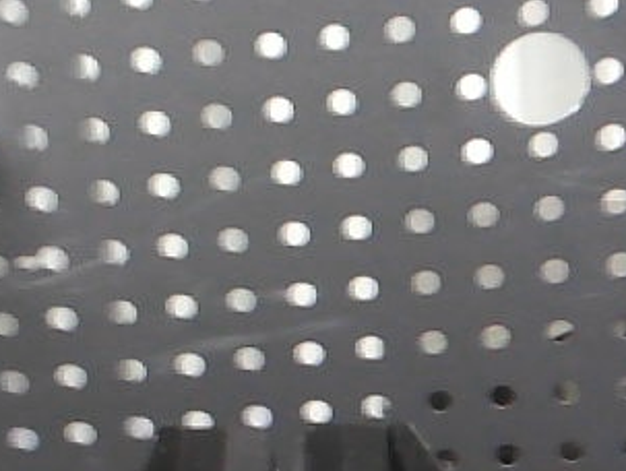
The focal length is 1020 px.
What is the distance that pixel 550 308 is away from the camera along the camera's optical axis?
0.851ft

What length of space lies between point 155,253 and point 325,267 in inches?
1.74

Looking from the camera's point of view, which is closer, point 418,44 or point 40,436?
point 418,44

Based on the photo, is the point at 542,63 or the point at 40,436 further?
the point at 40,436

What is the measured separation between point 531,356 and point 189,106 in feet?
0.353

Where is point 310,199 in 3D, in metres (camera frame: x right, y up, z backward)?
(-0.001, 0.009, -0.261)

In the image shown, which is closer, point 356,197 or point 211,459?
point 211,459

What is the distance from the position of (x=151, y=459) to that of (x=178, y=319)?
16.4 cm

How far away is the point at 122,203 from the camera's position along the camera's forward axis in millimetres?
265

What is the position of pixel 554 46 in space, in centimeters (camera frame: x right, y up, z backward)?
(5.8, 4.6, -25.1)

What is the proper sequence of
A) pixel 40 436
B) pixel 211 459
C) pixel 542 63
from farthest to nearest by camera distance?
1. pixel 40 436
2. pixel 542 63
3. pixel 211 459

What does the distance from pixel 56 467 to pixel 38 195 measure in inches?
2.93

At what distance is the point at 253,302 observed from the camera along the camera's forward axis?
0.266 meters

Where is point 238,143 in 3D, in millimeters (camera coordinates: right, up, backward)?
(-19, 23, -261)

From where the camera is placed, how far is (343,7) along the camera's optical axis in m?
0.252

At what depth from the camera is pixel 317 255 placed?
262mm

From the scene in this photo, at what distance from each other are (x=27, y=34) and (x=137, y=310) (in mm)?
76

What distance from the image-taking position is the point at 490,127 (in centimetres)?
25.5

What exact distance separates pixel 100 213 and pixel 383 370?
0.275ft

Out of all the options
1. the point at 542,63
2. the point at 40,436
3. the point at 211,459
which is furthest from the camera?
the point at 40,436

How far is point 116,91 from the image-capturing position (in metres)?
0.260

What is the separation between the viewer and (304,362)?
0.268 m

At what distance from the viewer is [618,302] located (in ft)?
0.847
